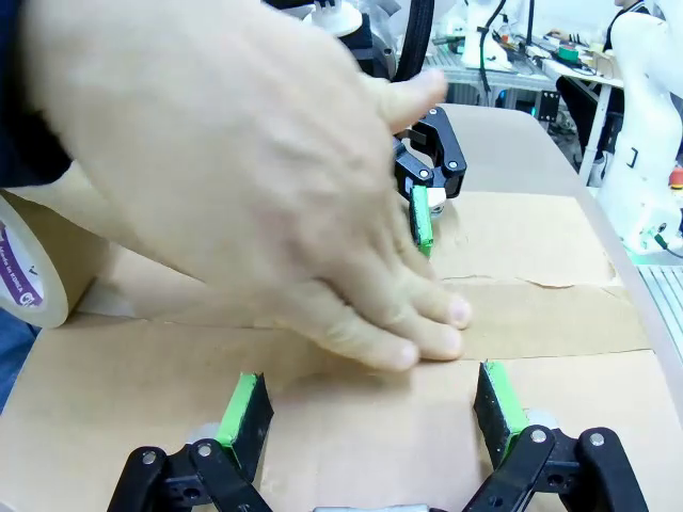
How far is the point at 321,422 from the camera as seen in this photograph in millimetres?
136

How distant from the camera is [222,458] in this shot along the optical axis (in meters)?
0.088

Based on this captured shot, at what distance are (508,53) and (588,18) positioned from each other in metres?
1.471

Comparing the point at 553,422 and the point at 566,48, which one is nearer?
the point at 553,422

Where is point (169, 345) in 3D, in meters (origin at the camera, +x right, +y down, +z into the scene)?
(-0.080, 0.039, 0.165)

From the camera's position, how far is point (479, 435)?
5.05 inches

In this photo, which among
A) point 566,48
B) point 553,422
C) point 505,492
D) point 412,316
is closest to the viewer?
point 505,492

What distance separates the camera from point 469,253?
219 millimetres

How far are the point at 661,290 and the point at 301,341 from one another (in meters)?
0.612

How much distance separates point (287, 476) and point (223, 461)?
1.67 inches

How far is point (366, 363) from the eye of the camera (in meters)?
0.147

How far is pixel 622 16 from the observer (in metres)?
0.413

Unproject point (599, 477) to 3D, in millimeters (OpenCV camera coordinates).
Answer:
(63, 53, 69)

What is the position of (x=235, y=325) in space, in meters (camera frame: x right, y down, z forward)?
(-0.054, 0.032, 0.190)

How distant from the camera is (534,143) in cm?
53.7

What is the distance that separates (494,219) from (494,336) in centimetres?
9.5

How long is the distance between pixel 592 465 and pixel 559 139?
2.608 m

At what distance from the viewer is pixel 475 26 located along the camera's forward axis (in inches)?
50.37

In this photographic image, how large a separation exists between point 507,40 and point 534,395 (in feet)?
6.781

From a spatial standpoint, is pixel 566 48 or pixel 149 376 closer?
pixel 149 376

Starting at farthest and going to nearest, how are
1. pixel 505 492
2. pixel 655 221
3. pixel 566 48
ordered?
pixel 566 48, pixel 655 221, pixel 505 492

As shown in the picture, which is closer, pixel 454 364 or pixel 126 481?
pixel 126 481

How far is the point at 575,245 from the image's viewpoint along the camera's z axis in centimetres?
22.0
